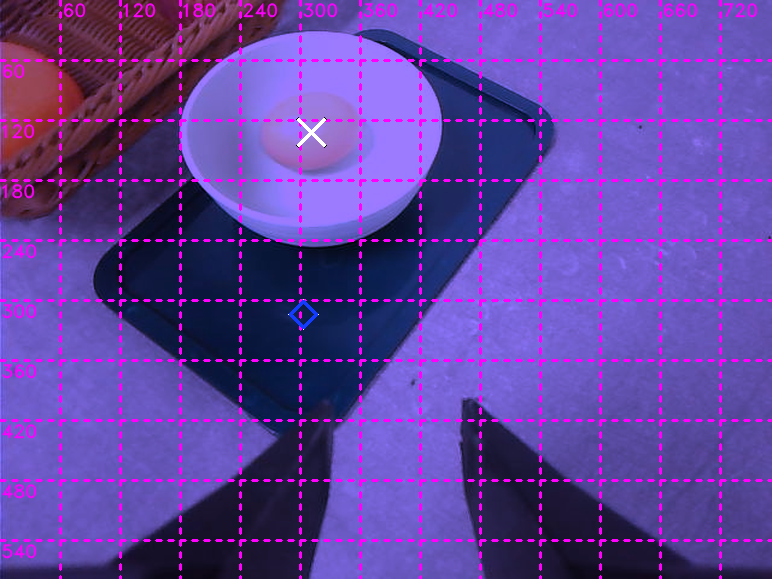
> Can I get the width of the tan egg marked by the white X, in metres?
0.059 metres
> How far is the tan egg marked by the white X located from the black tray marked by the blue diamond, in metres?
0.103 metres
